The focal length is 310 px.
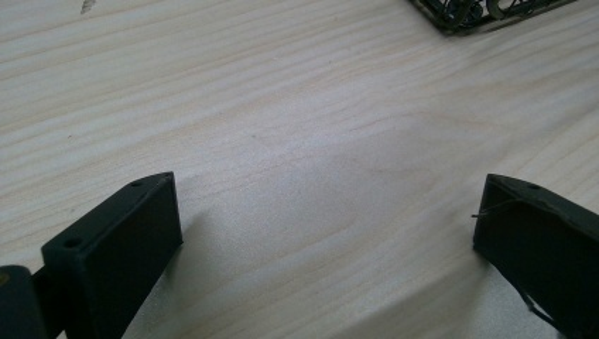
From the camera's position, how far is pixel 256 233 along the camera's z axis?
0.101 metres

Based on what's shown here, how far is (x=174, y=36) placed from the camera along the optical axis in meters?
0.141

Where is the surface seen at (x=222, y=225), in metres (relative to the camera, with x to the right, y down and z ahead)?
(-0.026, 0.018, 0.102)

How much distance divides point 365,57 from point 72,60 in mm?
130

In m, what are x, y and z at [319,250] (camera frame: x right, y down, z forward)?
(0.006, 0.026, 0.098)

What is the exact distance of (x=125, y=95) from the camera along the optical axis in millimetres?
126

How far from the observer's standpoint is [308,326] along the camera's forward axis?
0.089 metres

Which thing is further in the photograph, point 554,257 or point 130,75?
point 130,75

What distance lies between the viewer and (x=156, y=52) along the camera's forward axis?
5.37 inches

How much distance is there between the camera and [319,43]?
0.138 meters

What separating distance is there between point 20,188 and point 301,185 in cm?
10.0

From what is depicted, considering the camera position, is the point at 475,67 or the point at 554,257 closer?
the point at 554,257

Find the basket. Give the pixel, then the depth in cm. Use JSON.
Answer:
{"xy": [458, 14], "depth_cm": 13.1}

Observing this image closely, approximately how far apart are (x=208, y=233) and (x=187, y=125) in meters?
0.045

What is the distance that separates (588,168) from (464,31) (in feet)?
0.249

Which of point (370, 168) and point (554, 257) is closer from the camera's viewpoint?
point (554, 257)

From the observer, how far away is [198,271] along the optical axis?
0.313ft

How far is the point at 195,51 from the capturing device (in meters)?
0.137
